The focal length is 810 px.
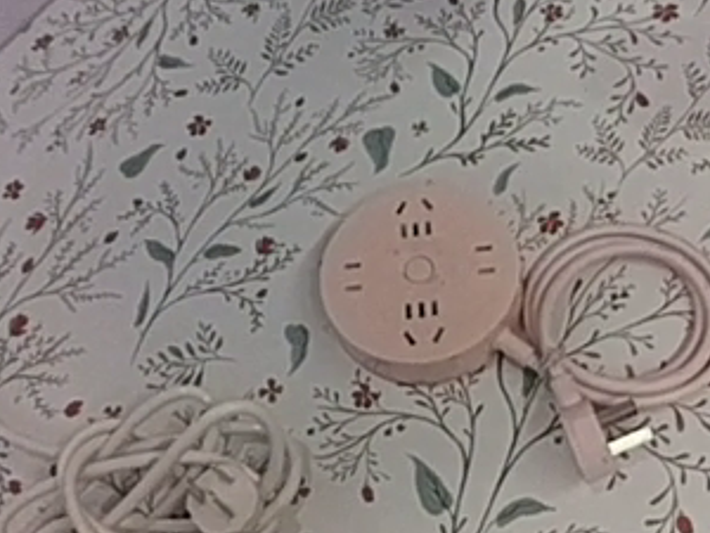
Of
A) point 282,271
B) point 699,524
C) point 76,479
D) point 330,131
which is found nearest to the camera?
point 699,524

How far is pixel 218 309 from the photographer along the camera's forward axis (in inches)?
17.52

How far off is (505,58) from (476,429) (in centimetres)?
23.9

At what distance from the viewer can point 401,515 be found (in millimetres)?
368

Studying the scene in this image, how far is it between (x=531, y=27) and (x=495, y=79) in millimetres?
50

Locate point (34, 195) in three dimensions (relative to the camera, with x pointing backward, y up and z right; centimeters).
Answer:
(-52.0, 4.5, -21.9)

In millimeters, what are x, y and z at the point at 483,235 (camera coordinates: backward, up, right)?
(-397, 15, 64)

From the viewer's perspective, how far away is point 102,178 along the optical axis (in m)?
0.512

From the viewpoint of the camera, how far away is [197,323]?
0.443 m

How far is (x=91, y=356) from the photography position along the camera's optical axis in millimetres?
448

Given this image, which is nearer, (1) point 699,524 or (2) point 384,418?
(1) point 699,524

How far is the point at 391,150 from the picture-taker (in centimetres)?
47.2

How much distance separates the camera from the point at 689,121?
436mm

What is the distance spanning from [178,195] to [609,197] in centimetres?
25.7

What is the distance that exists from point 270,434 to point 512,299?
0.129 meters

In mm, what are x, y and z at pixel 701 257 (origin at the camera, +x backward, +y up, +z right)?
(-387, 3, 177)

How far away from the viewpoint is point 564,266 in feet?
1.301

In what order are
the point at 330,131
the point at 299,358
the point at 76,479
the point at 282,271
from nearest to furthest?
the point at 76,479 → the point at 299,358 → the point at 282,271 → the point at 330,131

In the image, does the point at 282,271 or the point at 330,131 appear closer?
the point at 282,271

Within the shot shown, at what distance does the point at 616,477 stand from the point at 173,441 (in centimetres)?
20.2

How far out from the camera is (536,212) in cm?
43.0

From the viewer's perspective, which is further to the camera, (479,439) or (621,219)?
(621,219)

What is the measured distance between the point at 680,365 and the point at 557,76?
20.1 centimetres
